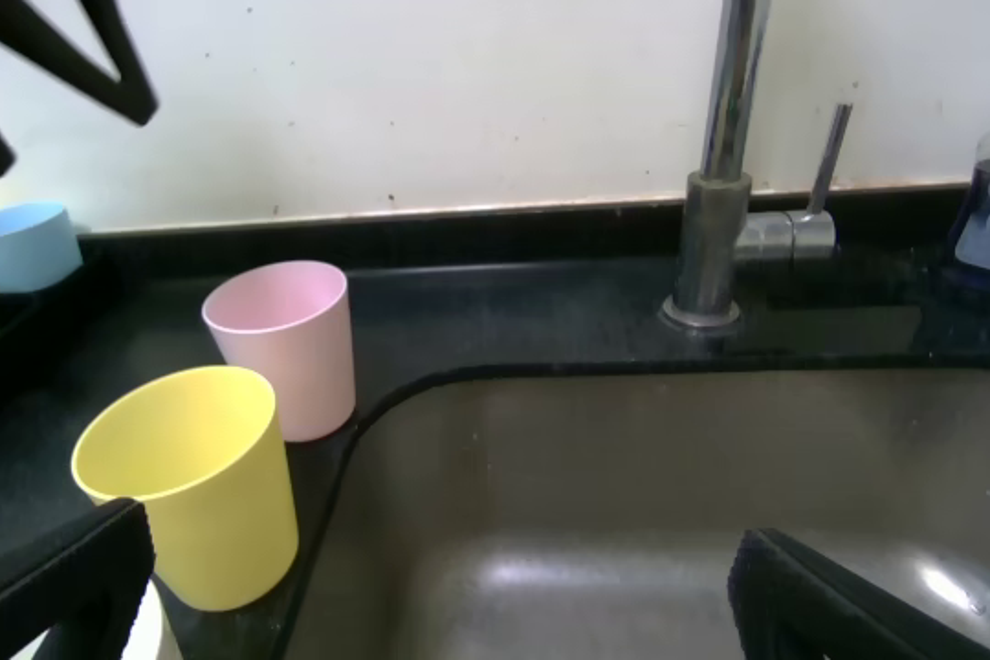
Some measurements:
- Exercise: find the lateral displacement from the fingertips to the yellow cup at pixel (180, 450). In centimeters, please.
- Left by 12.4 cm
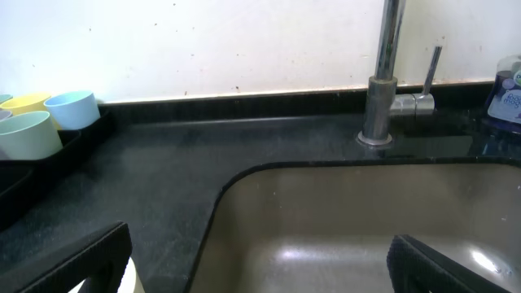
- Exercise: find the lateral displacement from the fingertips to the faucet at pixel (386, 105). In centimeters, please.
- Right by 15.1 cm
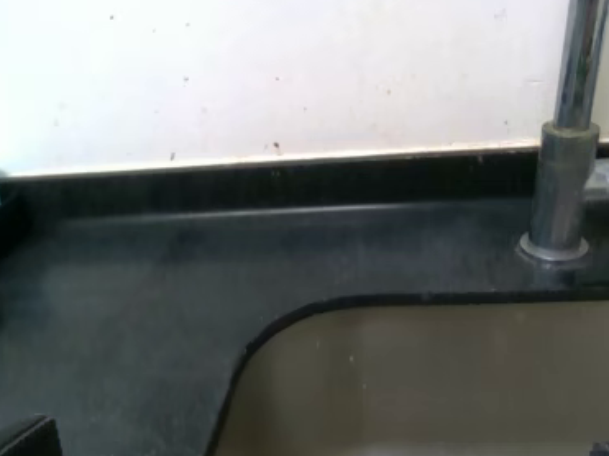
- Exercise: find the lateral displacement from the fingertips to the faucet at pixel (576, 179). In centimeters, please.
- Right by 15.0 cm
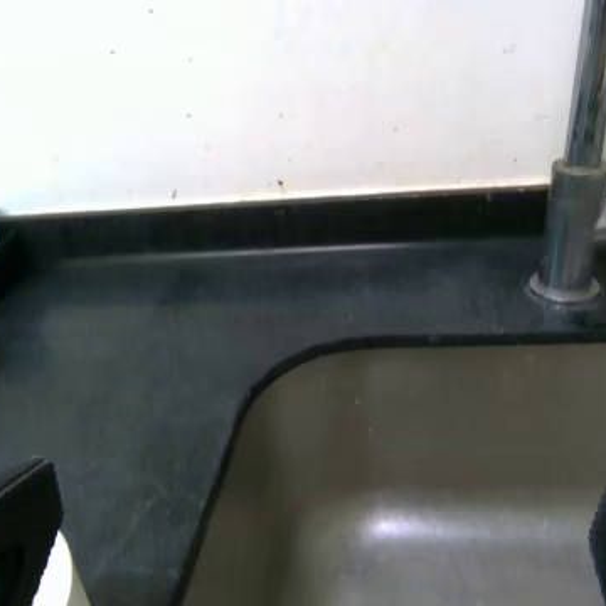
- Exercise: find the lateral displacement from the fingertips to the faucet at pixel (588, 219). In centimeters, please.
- Right by 15.1 cm
